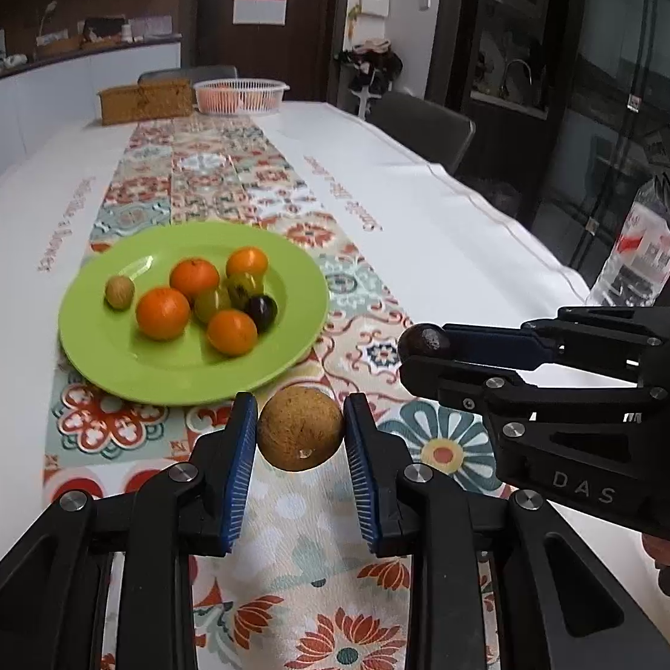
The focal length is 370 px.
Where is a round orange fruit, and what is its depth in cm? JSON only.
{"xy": [160, 308], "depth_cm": 24.8}
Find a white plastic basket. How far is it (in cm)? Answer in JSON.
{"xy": [231, 95], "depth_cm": 85.2}
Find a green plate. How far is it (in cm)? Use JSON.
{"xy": [181, 371], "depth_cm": 23.9}
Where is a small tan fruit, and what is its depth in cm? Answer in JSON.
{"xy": [302, 426], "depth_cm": 10.9}
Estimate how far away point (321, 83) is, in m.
2.129
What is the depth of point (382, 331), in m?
0.298
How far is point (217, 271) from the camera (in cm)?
30.3
